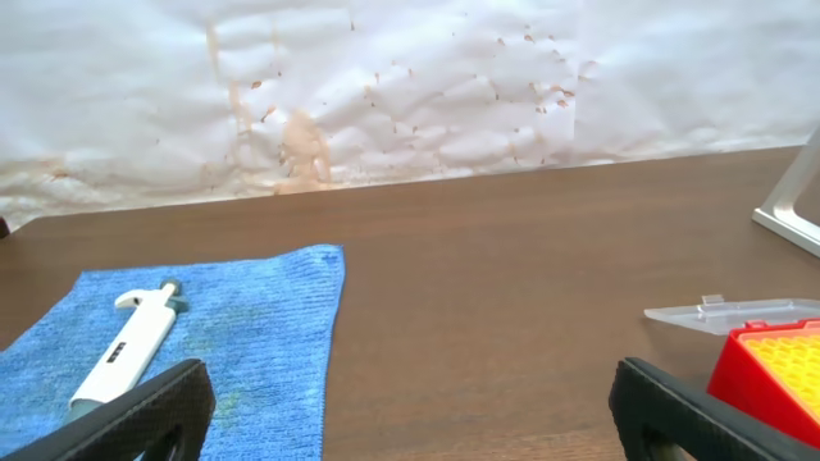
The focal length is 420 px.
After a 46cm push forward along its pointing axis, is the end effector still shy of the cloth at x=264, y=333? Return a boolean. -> false
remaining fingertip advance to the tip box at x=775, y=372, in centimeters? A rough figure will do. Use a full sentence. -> Depth-wise, along the approach, the tip box at x=775, y=372 lies in front of the fingers by 11cm.
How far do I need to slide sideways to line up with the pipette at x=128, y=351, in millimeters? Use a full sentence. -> The left/right displacement of the pipette at x=128, y=351 relative to the tool tip is 224mm to the left.
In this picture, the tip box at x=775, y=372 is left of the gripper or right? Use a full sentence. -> To grasp the tip box at x=775, y=372, the jaws have to slide right.
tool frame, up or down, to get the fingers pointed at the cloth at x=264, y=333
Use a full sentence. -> To aim directly at the cloth at x=264, y=333, the end effector must shift, in its own frame, down.
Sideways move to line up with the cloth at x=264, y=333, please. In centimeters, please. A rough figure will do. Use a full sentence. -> I need to move sideways to line up with the cloth at x=264, y=333, and the move is 13cm to the left.
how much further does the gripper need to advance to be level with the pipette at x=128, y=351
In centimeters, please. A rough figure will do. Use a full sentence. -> Ignoring sideways offset, the pipette at x=128, y=351 is ahead of the fingertips along the gripper's axis by 16cm.
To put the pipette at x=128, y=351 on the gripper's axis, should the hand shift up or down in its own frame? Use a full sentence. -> In the tool frame, the vertical direction toward the pipette at x=128, y=351 is down.
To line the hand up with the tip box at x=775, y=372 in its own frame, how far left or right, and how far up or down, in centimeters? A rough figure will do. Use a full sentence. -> In the gripper's frame, pointing the fingers straight at the tip box at x=775, y=372 calls for a shift of 19cm to the right and 9cm down.
